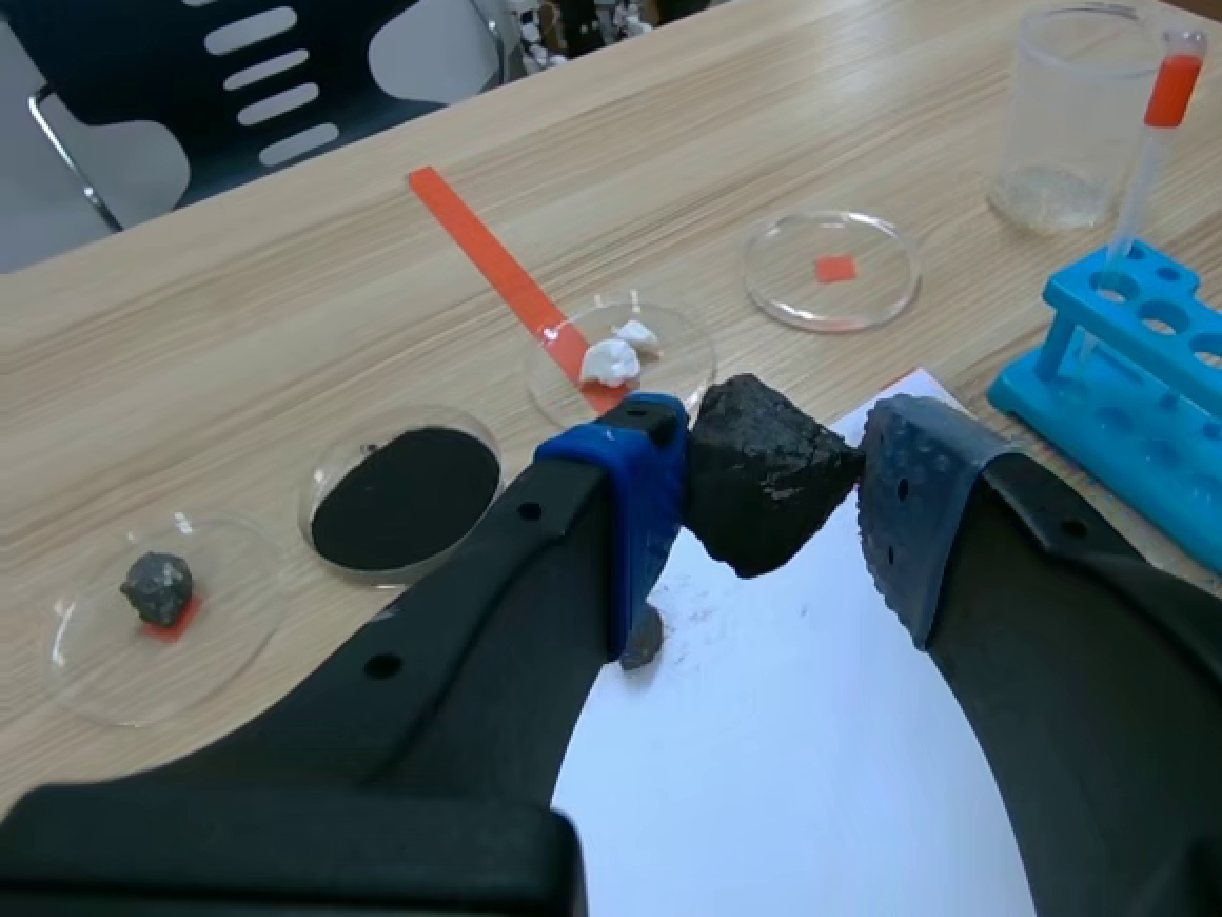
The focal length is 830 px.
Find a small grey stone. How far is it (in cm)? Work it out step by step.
Location: (156, 584)
Endpoints: (129, 570), (187, 603)
Apparent size = sqrt((187 - 129)^2 + (603 - 570)^2) = 67 px
Real size ≈ 2.5 cm
Distance from the camera = focal length * real size / apparent size = 830 * 2.5 / 67 = 31.0 cm
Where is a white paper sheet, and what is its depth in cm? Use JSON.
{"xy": [789, 768], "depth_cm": 27.8}
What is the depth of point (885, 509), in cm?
14.0
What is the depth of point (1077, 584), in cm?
9.2
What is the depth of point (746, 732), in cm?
28.6
